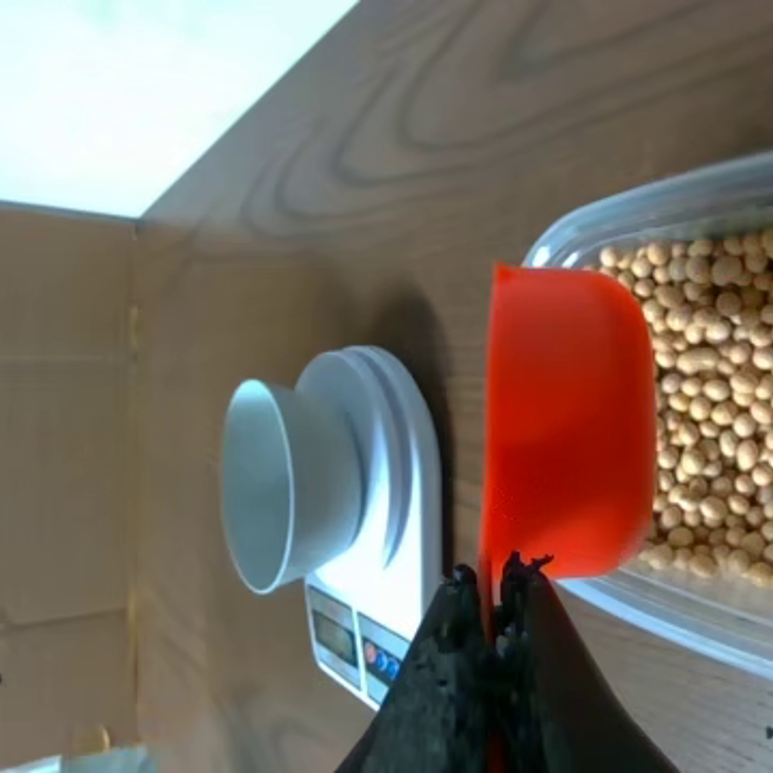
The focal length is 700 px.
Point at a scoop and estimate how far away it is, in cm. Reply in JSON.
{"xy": [570, 361], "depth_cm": 11.9}
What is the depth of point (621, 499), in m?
0.119
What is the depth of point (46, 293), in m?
1.009
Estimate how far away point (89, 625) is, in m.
1.046
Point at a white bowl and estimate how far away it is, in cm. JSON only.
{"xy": [293, 469], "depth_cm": 34.6}
